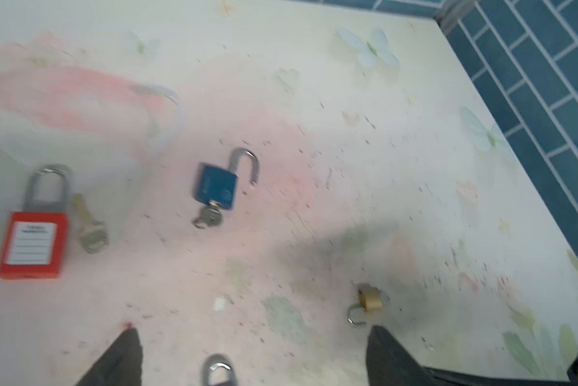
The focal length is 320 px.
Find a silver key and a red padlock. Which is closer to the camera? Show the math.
Silver key: at (210, 217), depth ≈ 32.0 cm
Red padlock: at (39, 227), depth ≈ 25.7 cm
Compare the depths: 25.7 < 32.0
Closer: red padlock
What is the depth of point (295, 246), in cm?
34.2
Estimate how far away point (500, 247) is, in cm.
43.9
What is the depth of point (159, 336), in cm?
26.8
